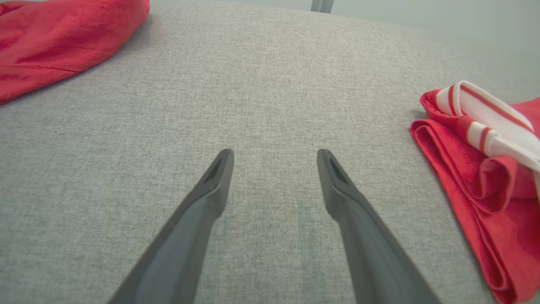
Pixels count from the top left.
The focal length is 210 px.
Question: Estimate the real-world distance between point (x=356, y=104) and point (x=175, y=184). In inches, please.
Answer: Close to 6.3 inches.

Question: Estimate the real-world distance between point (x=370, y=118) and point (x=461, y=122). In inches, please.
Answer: Close to 2.4 inches.

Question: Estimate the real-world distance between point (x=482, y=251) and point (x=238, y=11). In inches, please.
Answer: Close to 14.4 inches.

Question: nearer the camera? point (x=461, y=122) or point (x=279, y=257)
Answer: Point (x=279, y=257) sits closer.

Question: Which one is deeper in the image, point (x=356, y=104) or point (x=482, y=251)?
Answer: I'd go with point (x=356, y=104).

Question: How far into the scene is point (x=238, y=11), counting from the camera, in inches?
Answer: The camera is 11.8 inches from point (x=238, y=11).

